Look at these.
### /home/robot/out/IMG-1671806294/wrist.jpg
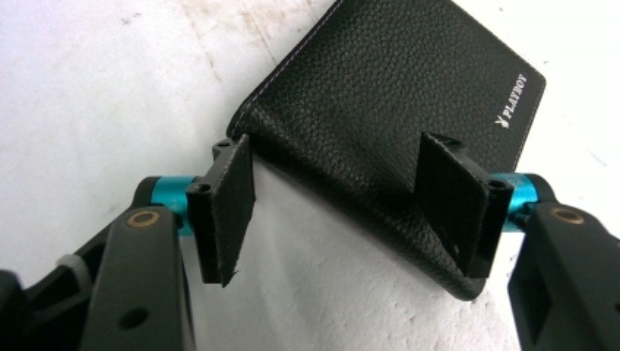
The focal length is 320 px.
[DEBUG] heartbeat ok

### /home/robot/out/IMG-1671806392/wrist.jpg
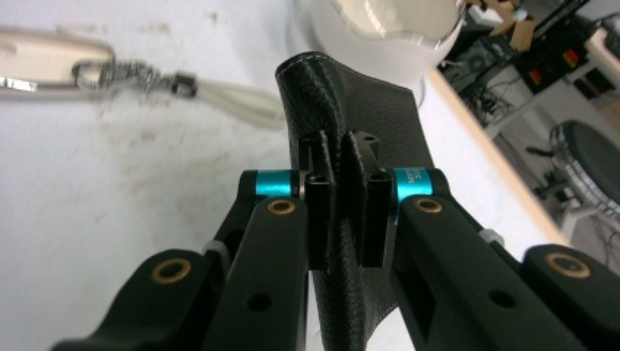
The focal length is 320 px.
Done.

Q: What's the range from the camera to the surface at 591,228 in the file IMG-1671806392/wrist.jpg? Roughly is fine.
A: 172 centimeters.
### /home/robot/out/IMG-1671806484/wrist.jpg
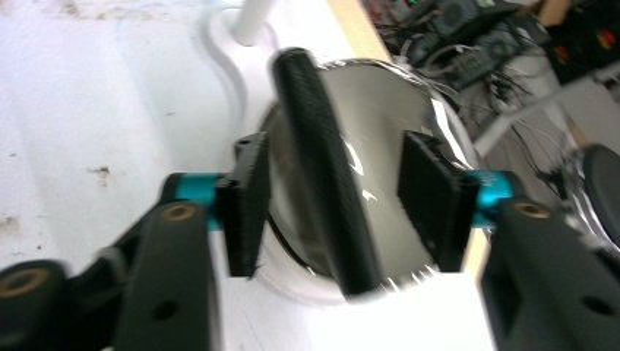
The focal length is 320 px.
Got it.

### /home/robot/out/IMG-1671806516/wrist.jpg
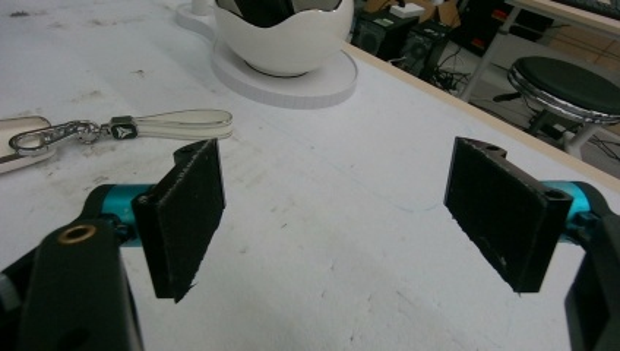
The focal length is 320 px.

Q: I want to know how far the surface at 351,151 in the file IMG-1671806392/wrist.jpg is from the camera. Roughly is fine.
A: 11 centimeters.
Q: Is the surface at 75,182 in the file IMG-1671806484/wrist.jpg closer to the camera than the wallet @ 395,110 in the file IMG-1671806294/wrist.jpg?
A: Nope.
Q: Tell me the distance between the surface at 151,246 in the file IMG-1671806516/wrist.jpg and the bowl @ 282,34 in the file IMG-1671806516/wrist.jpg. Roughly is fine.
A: 24 centimeters.
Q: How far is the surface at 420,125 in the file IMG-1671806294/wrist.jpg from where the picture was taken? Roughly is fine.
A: 11 centimeters.
